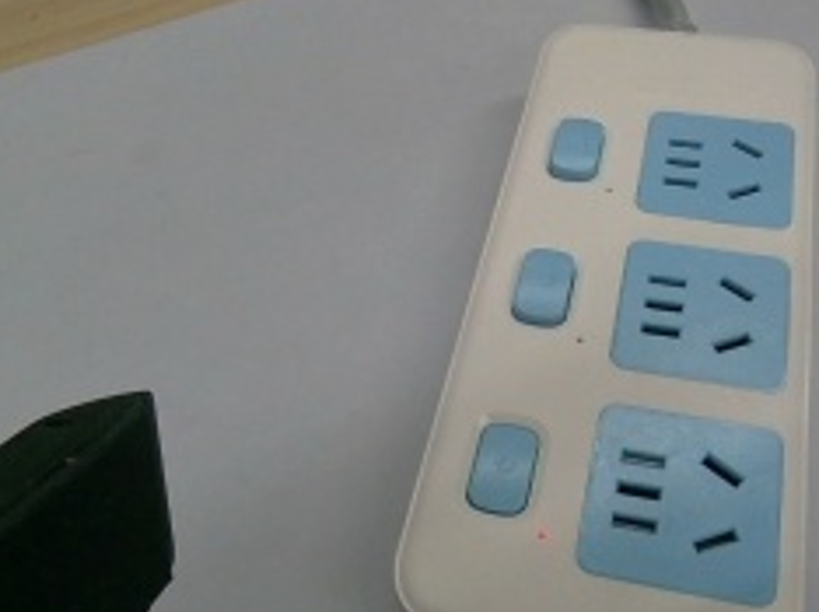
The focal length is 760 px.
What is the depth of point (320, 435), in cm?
18.2
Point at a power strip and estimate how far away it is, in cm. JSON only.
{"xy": [600, 557], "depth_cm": 13.3}
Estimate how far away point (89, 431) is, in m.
0.080
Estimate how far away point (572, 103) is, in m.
0.189
